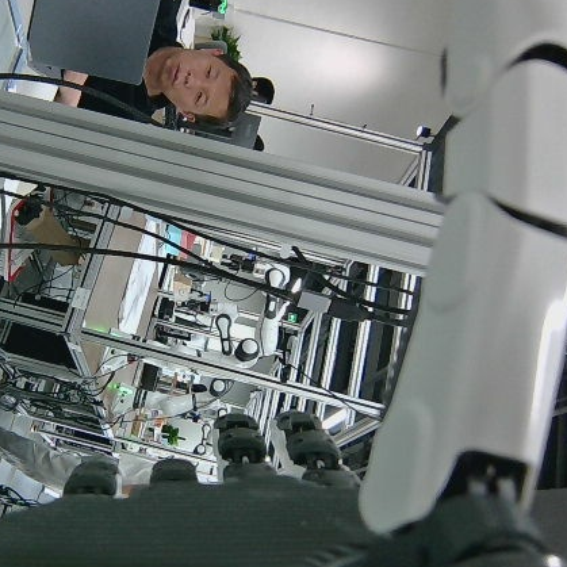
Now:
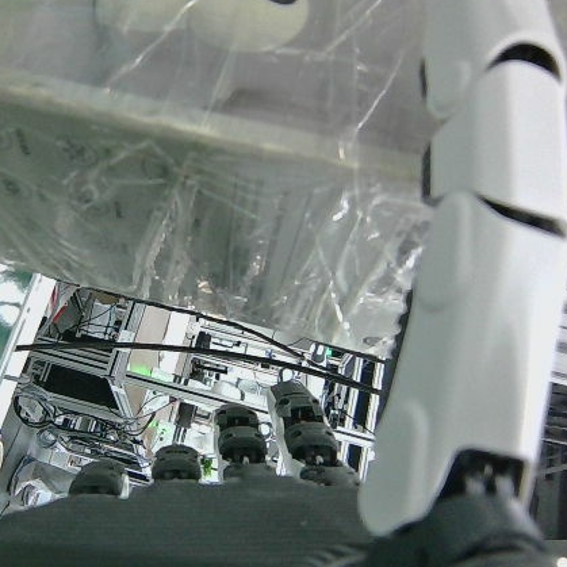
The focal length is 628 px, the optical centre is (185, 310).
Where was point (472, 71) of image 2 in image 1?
moved
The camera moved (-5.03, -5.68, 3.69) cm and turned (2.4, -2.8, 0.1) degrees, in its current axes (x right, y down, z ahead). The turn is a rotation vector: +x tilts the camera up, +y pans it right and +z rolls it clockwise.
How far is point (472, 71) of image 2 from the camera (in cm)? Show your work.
Same point in image 1: it moved, so can't triangulate
Depth by eye ≈ 8.0 cm
